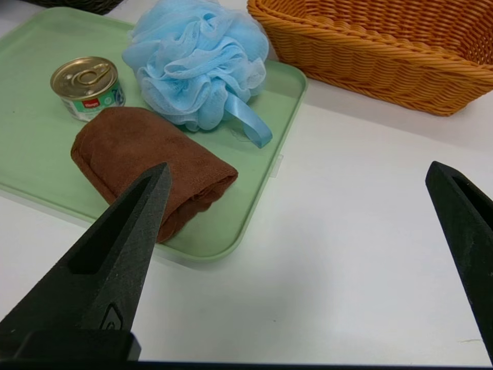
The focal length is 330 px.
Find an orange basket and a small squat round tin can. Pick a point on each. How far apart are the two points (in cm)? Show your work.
Orange basket: pixel (422, 54), depth ~ 30.9 cm
Small squat round tin can: pixel (87, 88), depth ~ 33.3 cm
Gap across the image ~ 32.7 cm
Depth gap = 33.3 - 30.9 = 2.4 cm
Total distance = sqrt(gap across the image**2 + depth gap**2) = sqrt(32.7**2 + 2.4**2) = 32.8 cm
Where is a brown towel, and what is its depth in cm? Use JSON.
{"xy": [128, 140], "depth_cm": 27.2}
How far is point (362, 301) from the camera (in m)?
0.267
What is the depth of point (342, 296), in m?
0.269
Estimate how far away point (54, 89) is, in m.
0.330
